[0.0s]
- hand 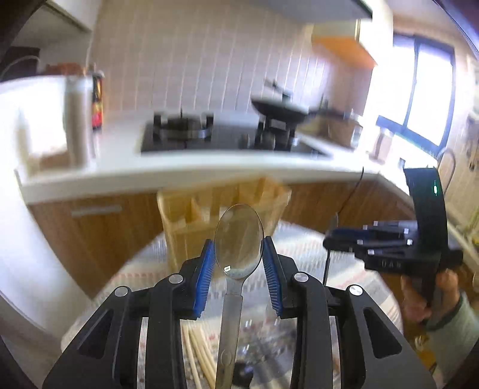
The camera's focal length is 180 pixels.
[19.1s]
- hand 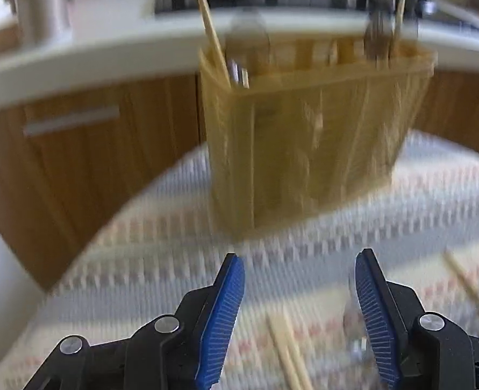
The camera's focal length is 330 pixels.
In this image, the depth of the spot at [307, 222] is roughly 0.293 meters.
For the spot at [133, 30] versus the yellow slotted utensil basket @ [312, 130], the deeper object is the spot at [133, 30].
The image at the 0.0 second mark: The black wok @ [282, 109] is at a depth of 0.628 meters.
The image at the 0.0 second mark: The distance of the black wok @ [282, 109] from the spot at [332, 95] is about 0.855 meters.
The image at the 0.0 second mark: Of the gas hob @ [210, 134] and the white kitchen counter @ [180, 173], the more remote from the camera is the gas hob.
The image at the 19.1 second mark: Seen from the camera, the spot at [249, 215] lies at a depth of 0.259 meters.
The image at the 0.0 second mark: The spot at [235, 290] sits 0.114 meters from the camera.
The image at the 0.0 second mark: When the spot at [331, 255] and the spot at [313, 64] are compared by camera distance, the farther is the spot at [313, 64].
